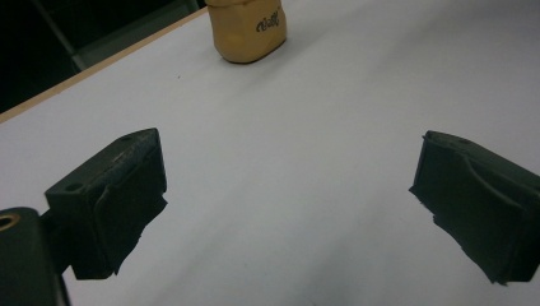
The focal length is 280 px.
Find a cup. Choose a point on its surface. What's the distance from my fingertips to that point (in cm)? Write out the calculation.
Where the fingertips would meet: pixel (282, 141), depth ≈ 10.8 cm
Cup: pixel (248, 29), depth ≈ 27.3 cm
Ahead = object depth − fingertip depth = 27.3 − 10.8 = 16.5 cm
Right of the fingertips ≈ -2.6 cm
Down from the fingertips ≈ -11.7 cm
Distance = √(ahead² + right² + down²) = √(16.5² + (-2.6)² + (-11.7)²) = 20.4 cm
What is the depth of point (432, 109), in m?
0.20
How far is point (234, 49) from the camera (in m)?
0.29
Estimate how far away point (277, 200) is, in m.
0.17
